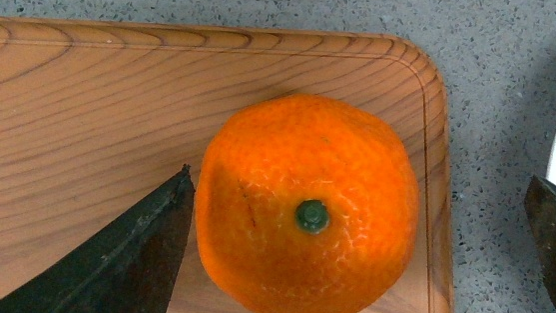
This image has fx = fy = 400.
Q1. For the wooden board at column 99, row 98, the stationary target, which direction must the orange at column 308, row 209 be moved horizontally in the image?
1: left
2: right
A1. 1

Q2. The orange at column 308, row 209 doesn't move. Which direction in the frame, up or down, does the wooden board at column 99, row 98 have to travel to reach it?
1: down
2: up
A2. 1

Q3. With the wooden board at column 99, row 98 as the destination, does the orange at column 308, row 209 travel closer to the camera or farther from the camera?
1: farther
2: closer
A3. 1

